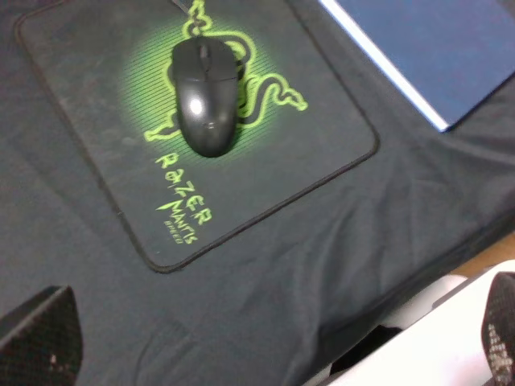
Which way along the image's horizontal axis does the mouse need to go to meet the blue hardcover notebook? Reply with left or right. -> right
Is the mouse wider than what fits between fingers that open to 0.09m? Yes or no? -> no
